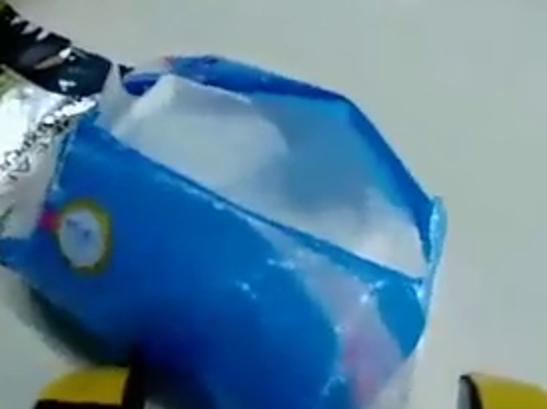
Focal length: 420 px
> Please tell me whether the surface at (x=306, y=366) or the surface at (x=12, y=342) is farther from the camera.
The surface at (x=12, y=342)
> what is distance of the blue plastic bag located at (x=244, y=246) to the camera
About 9.0 centimetres
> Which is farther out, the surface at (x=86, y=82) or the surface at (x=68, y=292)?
The surface at (x=86, y=82)
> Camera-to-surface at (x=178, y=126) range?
About 10.2 centimetres
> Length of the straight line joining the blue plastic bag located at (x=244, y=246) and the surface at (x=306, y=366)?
About 2.9 centimetres
